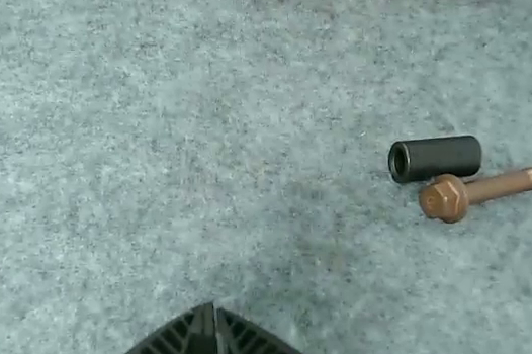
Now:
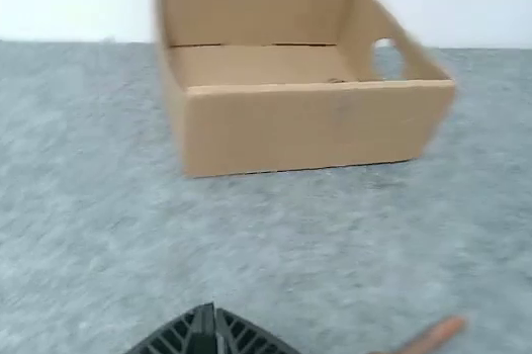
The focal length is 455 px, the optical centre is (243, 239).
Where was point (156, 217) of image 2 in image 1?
[186, 42]
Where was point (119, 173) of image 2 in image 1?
out of view
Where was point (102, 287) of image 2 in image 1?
[124, 128]
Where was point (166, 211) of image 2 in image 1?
[199, 34]
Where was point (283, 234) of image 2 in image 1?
[349, 64]
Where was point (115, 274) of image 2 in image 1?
[139, 113]
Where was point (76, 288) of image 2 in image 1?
[93, 129]
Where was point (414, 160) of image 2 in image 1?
out of view
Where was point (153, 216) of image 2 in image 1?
[183, 41]
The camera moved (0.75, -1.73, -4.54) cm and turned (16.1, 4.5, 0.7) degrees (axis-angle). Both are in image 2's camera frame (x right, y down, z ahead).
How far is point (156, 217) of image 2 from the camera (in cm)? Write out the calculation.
Match in image 1: (186, 42)
Lens distortion: small
With the camera's turn undone = (186, 42) rotated by (-16.1, -4.5, -0.7) degrees = (153, 180)
Disparity in y = 180 - 217 = -37 px
Pixels from centre = 180 - 239 = -59 px
Depth = (focal length * move down - pixels from centre * move ahead) / disparity = (455 * (-1.73) - (-59) * (-4.54)) / (-37) = (-787.15 - 267.86) / (-37) = -1055.01 / (-37) = 28.5 cm
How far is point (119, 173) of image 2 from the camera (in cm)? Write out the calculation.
Match in image 1: out of view, so can't triangulate
Estimated depth ~ 31.2 cm
